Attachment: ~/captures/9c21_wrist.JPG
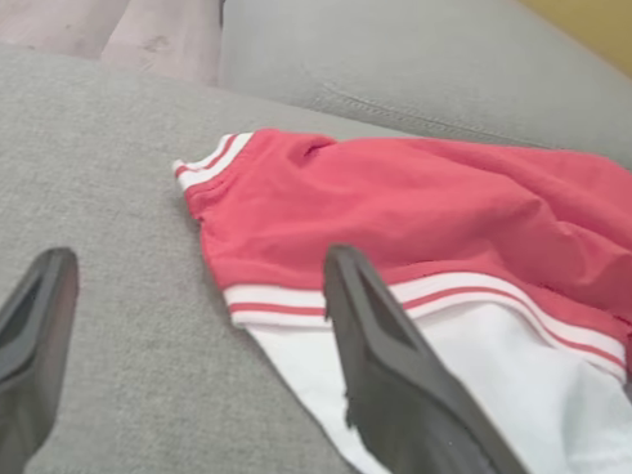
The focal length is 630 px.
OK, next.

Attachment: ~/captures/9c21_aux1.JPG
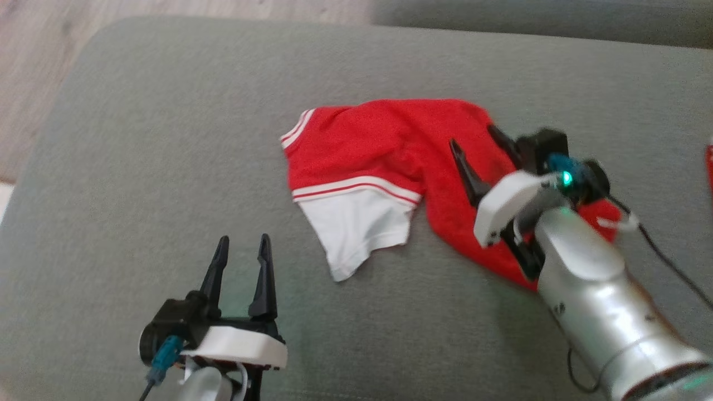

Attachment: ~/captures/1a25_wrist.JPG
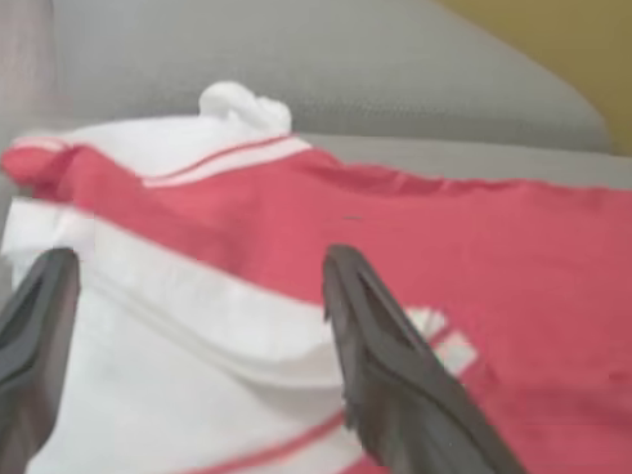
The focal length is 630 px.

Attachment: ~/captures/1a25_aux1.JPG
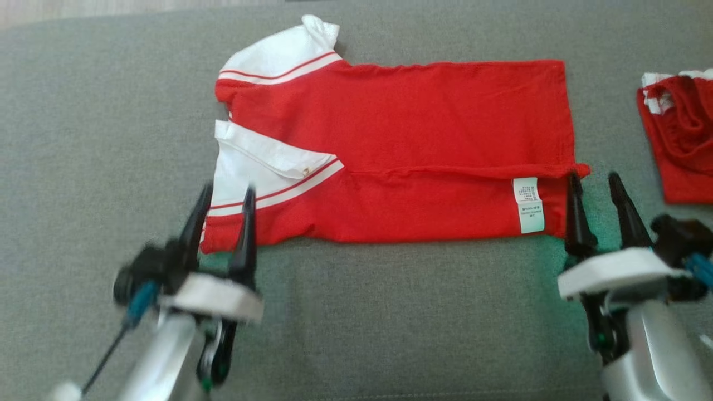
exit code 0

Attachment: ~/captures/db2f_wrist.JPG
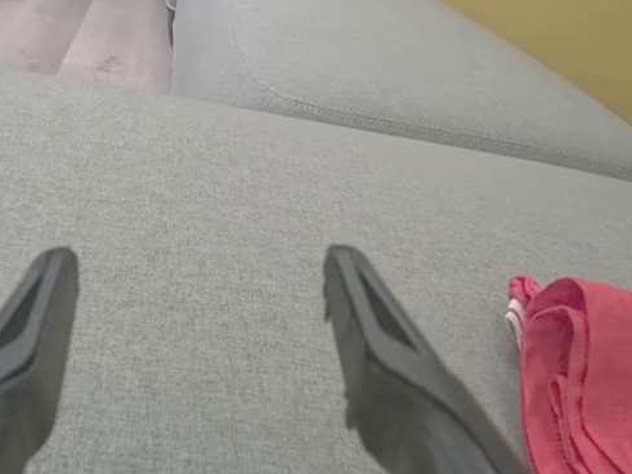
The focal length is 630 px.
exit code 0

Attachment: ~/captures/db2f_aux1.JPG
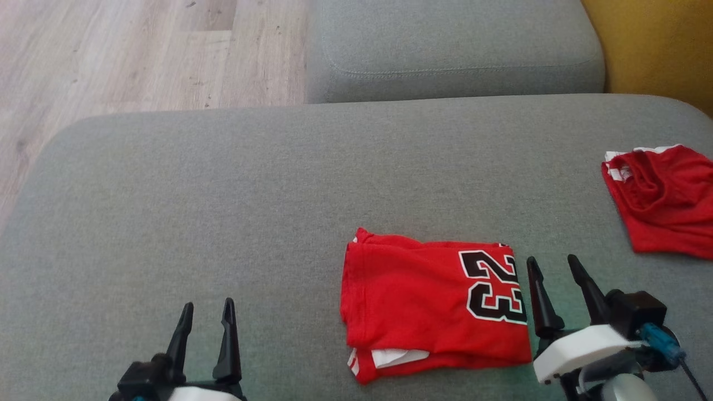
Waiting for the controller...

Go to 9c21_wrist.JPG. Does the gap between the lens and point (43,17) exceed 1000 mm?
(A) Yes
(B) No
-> A
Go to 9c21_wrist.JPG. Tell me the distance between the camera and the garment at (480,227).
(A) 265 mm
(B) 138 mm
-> A
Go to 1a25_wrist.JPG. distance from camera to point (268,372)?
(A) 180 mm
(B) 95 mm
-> A
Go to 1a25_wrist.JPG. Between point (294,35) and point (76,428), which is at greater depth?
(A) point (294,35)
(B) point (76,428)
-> A
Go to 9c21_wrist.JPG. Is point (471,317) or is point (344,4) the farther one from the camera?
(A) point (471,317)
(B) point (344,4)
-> B
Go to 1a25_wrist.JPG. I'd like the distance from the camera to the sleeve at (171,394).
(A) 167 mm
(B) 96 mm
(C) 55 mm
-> A
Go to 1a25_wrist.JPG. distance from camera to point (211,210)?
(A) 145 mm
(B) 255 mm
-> B
